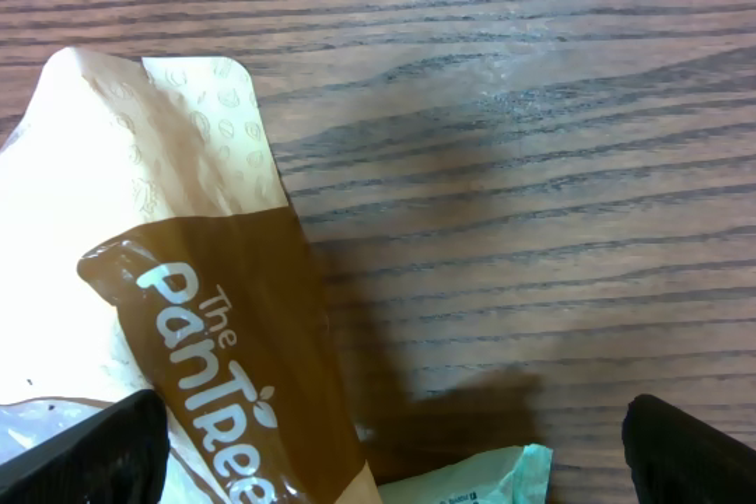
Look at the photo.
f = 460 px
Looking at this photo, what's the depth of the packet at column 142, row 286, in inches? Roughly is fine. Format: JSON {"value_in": 3}
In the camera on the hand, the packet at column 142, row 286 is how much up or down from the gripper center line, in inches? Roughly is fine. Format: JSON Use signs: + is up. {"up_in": 1}
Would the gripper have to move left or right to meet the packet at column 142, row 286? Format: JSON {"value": "left"}
